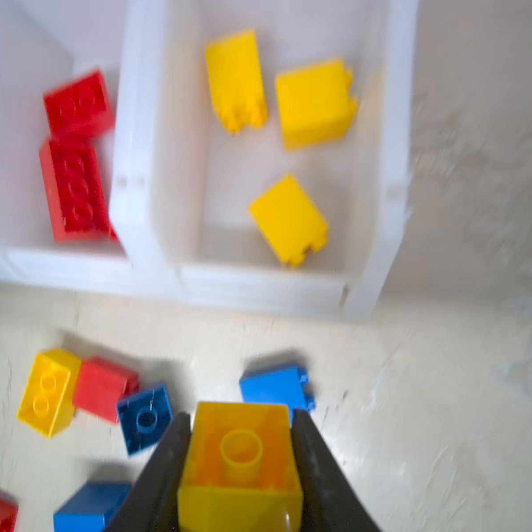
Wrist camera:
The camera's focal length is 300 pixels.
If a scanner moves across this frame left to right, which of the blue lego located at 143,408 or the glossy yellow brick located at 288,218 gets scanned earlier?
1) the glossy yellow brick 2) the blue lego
2

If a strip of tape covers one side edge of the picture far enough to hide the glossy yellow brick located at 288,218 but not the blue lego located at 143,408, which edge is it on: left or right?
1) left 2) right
2

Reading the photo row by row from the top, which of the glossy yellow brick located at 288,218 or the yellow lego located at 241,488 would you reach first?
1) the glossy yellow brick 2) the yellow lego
1

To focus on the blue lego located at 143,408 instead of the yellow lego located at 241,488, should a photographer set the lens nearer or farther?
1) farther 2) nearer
1

